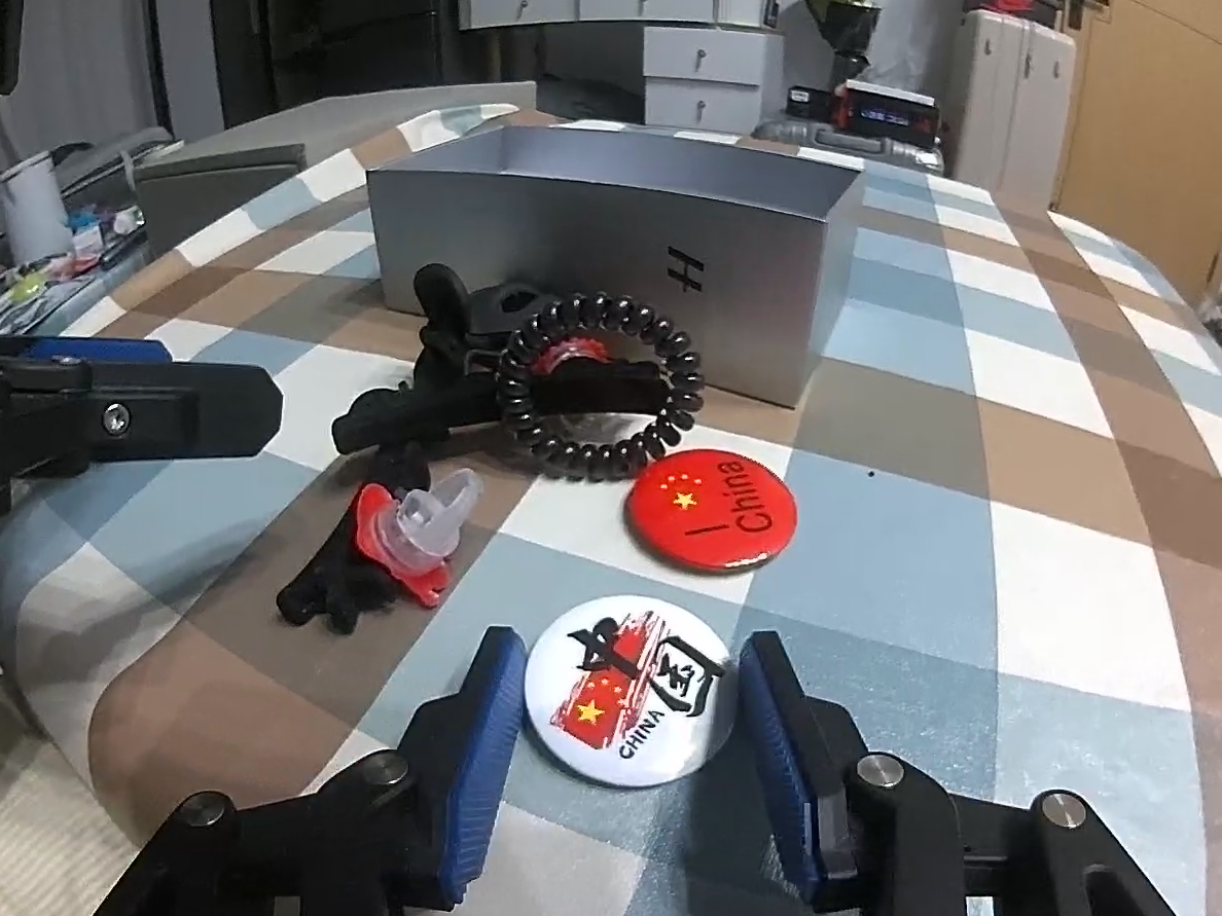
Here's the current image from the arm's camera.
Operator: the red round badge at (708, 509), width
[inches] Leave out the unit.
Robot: 1.7
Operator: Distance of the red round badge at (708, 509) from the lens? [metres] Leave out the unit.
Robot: 0.156
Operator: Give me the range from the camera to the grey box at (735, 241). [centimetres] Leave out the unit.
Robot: 17.4
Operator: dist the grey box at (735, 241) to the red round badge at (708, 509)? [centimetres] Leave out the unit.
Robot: 8.0
